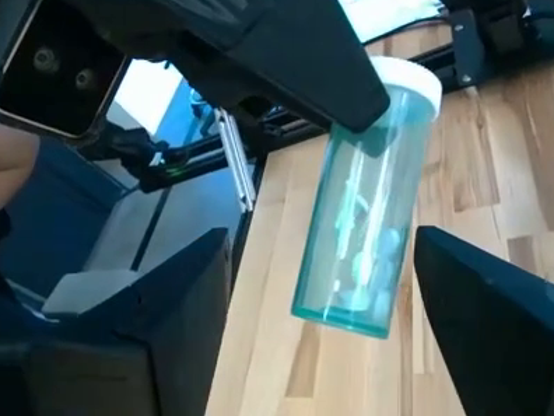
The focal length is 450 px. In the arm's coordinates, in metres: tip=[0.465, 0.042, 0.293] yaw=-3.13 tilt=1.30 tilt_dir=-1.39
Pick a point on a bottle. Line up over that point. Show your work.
Bottle: pixel (354, 252)
Where the gripper would land: (331, 243)
Gap right in the picture ≈ 0.004 m
Gap up in the picture ≈ -0.002 m
Picture right, in the arm's axes = (cos(yaw), sin(yaw)) = (cos(-3.13), sin(-3.13)) = (-1.000, -0.012)
Picture up, in the arm's axes = (-sin(yaw), cos(yaw)) = (0.012, -1.000)
Move = gap right × picture right + gap up × picture up = 0.004 × (-1.000, -0.012) + (-0.002) × (0.012, -1.000) = (-0.004, 0.002) m
New position = tip + move = (0.465, 0.042) + (-0.004, 0.002) = (0.461, 0.044) m
Length of the move = √((-0.004)² + 0.002²) = 0.004 m
Lined up to begin with (within 0.02 m)? 0.004 < 0.02, so yes
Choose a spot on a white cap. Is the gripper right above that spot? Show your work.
White cap: pixel (405, 74)
Where the gripper would land: (331, 243)
Gap right in the picture ≈ 0.031 m
Gap up in the picture ≈ 0.031 m
Picture right, in the arm's axes = (cos(yaw), sin(yaw)) = (cos(-3.13), sin(-3.13)) = (-1.000, -0.012)
Picture up, in the arm's axes = (-sin(yaw), cos(yaw)) = (0.012, -1.000)
Move = gap right × picture right + gap up × picture up = 0.031 × (-1.000, -0.012) + 0.031 × (0.012, -1.000) = (-0.031, -0.031) m
New position = tip + move = (0.465, 0.042) + (-0.031, -0.031) = (0.434, 0.011) m
Length of the move = √((-0.031)² + (-0.031)²) = 0.044 m
Lined up (within 0.02 m)? 0.044 ≥ 0.02, so no
